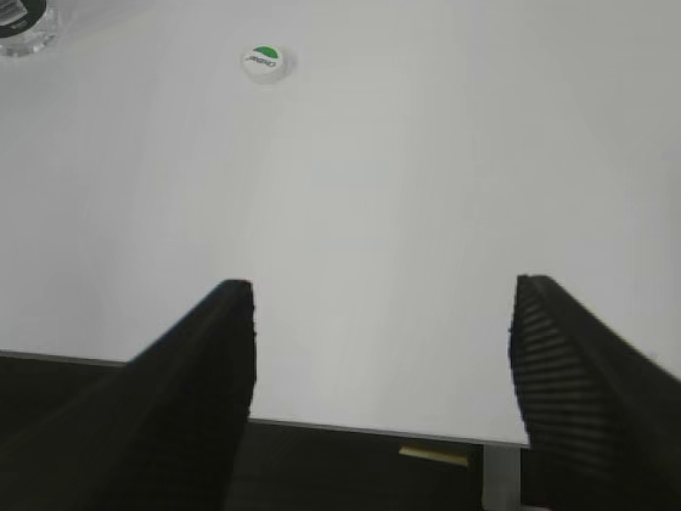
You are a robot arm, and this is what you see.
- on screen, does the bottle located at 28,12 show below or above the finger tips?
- above
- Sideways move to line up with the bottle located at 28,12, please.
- left: 10 in
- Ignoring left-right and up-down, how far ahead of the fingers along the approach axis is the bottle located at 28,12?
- 14 in
